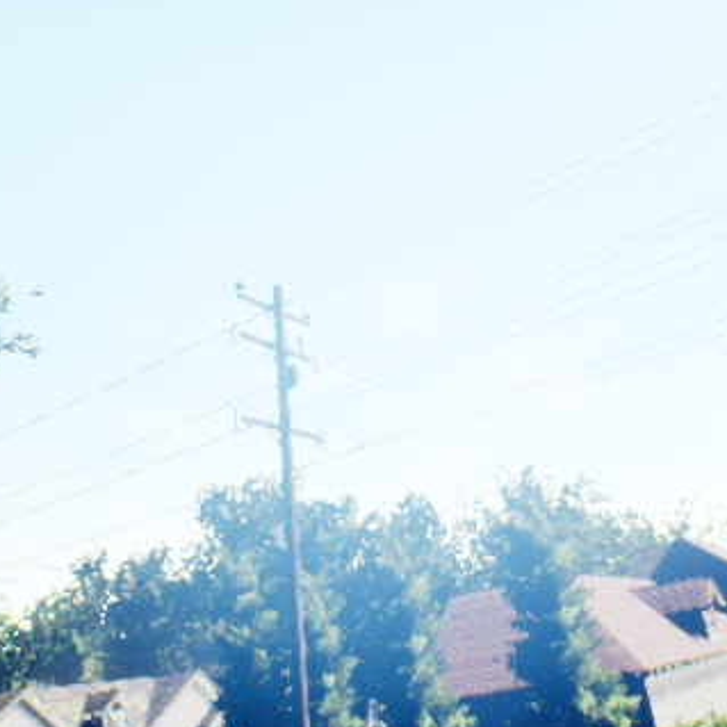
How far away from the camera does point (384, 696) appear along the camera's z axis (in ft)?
94.7

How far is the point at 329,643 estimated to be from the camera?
31.8m

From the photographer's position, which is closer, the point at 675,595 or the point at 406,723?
the point at 406,723

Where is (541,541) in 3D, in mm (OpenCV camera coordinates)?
(6781, 6634, 27052)

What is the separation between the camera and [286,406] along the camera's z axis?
14.4m

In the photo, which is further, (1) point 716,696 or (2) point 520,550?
(1) point 716,696

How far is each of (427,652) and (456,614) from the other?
247 inches

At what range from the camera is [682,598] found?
36.5 meters

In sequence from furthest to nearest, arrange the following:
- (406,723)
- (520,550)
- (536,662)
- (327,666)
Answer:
(327,666), (406,723), (520,550), (536,662)

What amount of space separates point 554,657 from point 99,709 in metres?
46.3

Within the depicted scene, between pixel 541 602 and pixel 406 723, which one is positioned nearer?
pixel 541 602

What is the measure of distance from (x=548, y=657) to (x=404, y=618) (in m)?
6.37

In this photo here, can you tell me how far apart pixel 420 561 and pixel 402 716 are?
5.68m

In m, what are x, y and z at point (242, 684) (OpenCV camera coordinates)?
(-5.00, 14.00, 33.50)

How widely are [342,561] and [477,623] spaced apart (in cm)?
854

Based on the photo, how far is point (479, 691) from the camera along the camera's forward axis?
98.1 ft

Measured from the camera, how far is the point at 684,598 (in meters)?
36.5

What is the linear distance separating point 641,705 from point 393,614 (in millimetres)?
9709

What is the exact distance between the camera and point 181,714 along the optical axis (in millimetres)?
64834

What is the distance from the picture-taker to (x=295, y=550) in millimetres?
13294

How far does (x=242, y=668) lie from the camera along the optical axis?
113 feet

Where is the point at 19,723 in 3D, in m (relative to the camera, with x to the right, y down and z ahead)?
(-23.33, 24.86, 55.02)

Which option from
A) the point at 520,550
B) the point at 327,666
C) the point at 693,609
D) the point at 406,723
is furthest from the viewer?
the point at 693,609
